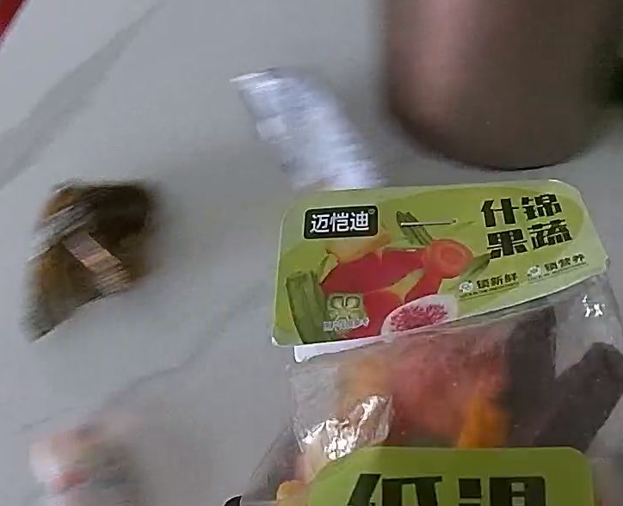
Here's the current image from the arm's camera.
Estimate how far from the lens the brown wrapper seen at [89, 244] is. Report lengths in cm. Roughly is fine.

23 centimeters.

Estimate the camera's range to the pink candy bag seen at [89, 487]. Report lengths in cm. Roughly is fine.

Its depth is about 19 centimeters.

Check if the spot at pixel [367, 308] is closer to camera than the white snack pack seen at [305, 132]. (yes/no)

yes

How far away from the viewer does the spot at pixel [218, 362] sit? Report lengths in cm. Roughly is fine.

Roughly 23 centimeters from the viewpoint.

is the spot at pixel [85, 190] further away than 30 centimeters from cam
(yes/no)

no

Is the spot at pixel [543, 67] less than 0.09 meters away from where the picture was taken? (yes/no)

no

